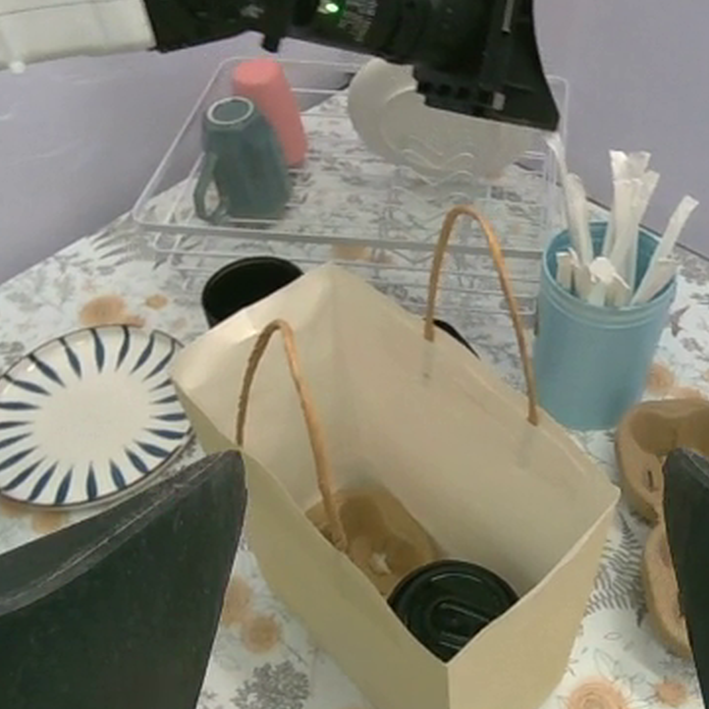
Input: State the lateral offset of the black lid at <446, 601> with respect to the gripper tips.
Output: Left 6 millimetres
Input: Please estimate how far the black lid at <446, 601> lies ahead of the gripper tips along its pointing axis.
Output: Around 112 millimetres
